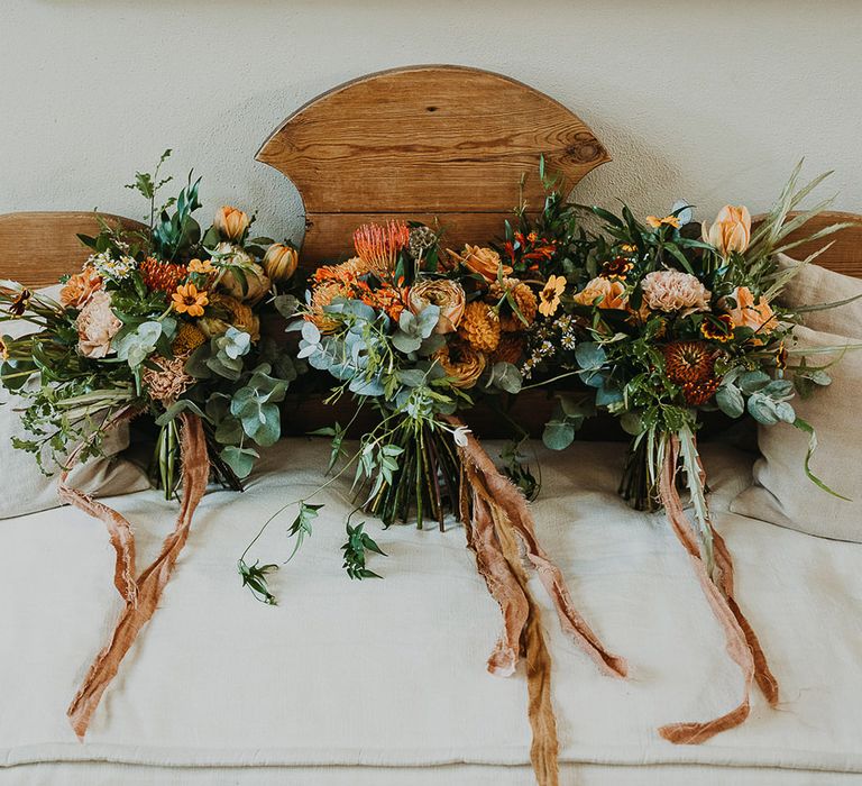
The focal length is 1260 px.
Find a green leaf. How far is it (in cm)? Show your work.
Location: (808, 457)
Edge pixels: (798, 418), (840, 499)
Apparent span = sqrt((840 - 798)^2 + (499 - 418)^2) = 91 px
True span: about 9.4 cm
Distance = focal length * true span / apparent span = 1260 * 9.4 / 91 = 130.2 cm
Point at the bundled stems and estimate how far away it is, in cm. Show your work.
Location: (419, 477)
Edge pixels: (405, 521), (433, 422)
Apparent span = sqrt((433 - 405)^2 + (521 - 422)^2) = 103 px
True span: about 11.5 cm
Distance = focal length * true span / apparent span = 1260 * 11.5 / 103 = 140.7 cm
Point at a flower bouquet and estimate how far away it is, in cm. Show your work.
Location: (679, 369)
Edge pixels: (675, 208), (706, 738)
Apparent span = sqrt((706 - 675)^2 + (738 - 208)^2) = 531 px
True span: about 56.0 cm
Distance = focal length * true span / apparent span = 1260 * 56.0 / 531 = 132.9 cm
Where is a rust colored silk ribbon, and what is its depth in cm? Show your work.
Location: (514, 599)
Edge pixels: (457, 420), (558, 780)
Apparent span = sqrt((558 - 457)^2 + (780 - 420)^2) = 374 px
True span: about 38.5 cm
Distance = focal length * true span / apparent span = 1260 * 38.5 / 374 = 129.7 cm
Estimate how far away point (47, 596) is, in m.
1.278
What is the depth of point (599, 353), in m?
1.340
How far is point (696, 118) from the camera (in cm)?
152.6
